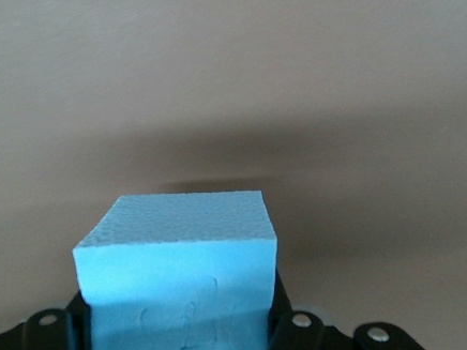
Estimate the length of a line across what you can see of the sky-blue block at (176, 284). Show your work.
Real size ≈ 5.6 cm
Opposite edges: (79, 284), (273, 284)
Size in pixels = 273 - 79 = 194 px
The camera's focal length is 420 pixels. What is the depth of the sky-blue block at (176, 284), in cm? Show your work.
Distance = focal length * real size / size in pixels = 420 * 5.6 / 194 = 12.1 cm
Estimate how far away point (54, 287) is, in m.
0.24
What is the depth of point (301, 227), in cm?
25.1
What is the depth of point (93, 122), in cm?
23.1
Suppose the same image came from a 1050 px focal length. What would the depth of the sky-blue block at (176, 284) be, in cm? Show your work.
Distance = focal length * real size / size in pixels = 1050 * 5.6 / 194 = 30.3 cm
